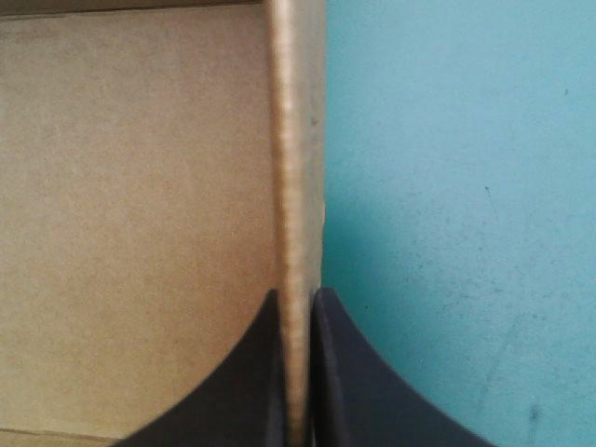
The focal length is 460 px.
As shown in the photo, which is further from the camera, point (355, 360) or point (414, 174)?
point (414, 174)

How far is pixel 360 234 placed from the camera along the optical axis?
1.110 feet

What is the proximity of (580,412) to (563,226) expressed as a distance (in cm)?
11.6

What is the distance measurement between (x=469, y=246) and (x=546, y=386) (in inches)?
3.82

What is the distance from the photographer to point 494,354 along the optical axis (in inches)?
11.90

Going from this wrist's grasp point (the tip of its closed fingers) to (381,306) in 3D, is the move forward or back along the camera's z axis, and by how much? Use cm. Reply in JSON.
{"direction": "forward", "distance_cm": 20.2}

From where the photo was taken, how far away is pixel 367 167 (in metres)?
0.347

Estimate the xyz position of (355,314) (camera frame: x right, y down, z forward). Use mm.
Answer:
(42, 80, 327)

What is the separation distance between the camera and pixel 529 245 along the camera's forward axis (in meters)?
0.312

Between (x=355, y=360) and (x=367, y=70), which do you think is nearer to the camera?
(x=355, y=360)

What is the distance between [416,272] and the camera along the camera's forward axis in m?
0.324

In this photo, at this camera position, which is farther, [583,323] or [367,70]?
[367,70]

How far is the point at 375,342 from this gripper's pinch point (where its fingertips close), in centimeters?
21.5

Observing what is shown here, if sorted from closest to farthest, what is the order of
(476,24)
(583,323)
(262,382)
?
1. (262,382)
2. (583,323)
3. (476,24)

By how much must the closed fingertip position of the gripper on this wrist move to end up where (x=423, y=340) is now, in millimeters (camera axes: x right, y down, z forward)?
(84, 62, 192)

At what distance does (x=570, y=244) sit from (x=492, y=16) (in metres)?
0.176

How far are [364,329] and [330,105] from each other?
6.76 inches

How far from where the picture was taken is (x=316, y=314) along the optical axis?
0.103 meters

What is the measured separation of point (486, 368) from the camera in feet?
0.990

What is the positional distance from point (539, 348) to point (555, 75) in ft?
0.622

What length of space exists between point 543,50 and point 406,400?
0.341 metres

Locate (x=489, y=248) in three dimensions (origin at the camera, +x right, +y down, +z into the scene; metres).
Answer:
(0.132, 0.032, 0.317)

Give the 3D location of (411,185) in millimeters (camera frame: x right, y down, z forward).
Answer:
(84, -12, 338)

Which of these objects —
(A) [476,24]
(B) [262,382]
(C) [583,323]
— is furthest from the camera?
(A) [476,24]

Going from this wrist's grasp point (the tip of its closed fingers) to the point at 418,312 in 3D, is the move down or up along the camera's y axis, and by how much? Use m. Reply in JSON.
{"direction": "down", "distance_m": 0.044}

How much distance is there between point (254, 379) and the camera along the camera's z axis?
7.8cm

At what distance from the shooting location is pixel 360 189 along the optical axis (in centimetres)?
34.5
